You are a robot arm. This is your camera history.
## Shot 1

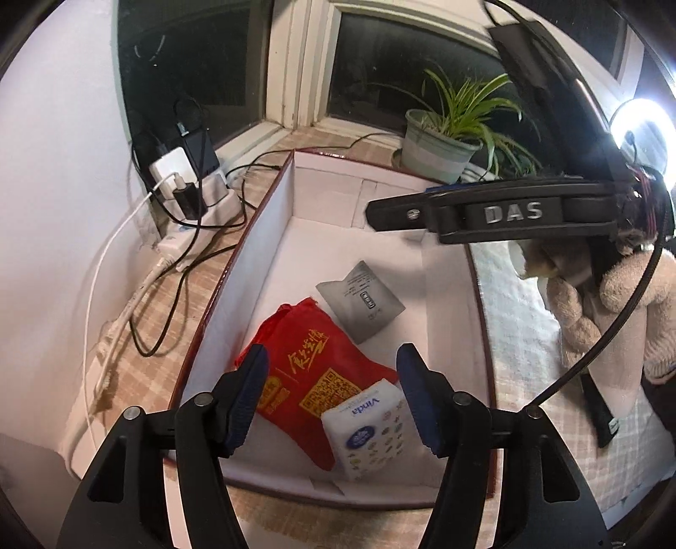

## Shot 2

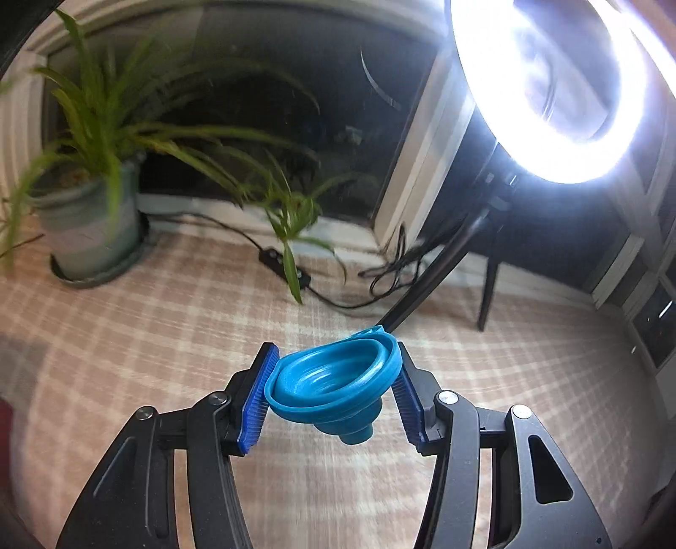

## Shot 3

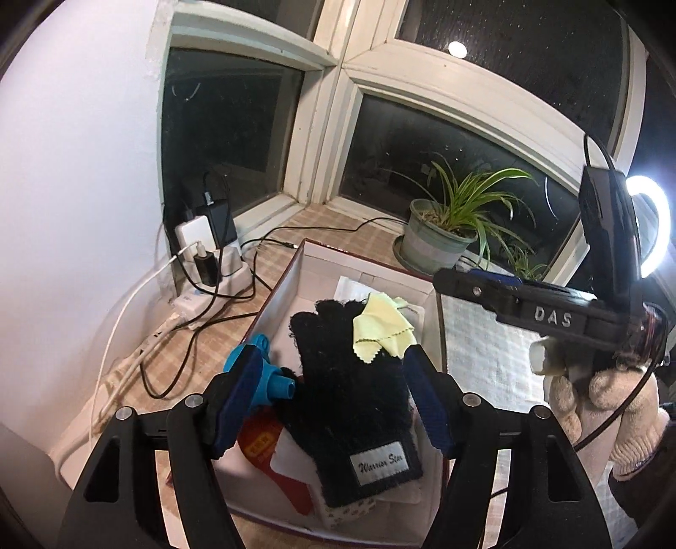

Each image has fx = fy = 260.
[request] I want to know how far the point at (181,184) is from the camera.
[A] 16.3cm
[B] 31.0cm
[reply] B
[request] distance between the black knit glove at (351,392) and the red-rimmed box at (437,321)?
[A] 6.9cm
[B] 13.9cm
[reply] B
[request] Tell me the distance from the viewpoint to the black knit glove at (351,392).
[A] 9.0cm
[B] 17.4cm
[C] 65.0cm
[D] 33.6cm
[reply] B
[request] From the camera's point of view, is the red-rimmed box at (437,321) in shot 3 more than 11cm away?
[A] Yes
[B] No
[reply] A
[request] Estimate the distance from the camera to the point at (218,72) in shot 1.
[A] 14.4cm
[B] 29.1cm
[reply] B
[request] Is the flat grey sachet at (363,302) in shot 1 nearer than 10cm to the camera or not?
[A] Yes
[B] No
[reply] B
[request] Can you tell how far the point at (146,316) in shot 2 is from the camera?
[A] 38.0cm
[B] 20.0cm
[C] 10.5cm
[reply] B
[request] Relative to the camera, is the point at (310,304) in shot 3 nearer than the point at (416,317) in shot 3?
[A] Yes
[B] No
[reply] B
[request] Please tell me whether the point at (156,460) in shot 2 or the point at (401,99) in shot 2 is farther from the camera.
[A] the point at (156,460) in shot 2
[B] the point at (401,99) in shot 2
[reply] B
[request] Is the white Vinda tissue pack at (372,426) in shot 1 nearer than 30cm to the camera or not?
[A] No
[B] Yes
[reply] B
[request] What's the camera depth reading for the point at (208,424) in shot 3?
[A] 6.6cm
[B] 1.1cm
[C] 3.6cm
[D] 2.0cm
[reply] A
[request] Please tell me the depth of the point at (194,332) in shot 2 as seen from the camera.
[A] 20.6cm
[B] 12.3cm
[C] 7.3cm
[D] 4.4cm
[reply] A
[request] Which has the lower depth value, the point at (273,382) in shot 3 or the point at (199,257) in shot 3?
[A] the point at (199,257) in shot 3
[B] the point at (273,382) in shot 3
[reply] B
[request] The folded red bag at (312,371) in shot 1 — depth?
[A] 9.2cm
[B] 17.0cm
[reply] B
